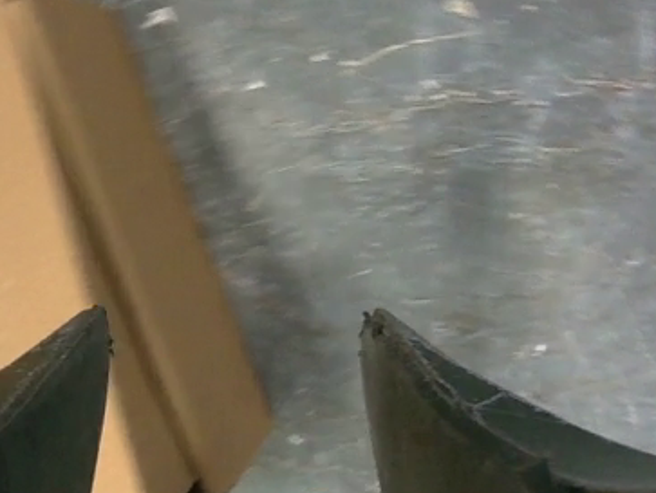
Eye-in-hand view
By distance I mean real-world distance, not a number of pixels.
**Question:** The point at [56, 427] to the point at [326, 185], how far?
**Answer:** 0.179 m

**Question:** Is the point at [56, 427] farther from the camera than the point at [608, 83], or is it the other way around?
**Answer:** the point at [608, 83]

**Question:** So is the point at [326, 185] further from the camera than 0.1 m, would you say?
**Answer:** yep

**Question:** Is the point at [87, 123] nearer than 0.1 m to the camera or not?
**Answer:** nope

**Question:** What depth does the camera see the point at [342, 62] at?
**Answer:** 0.258 m

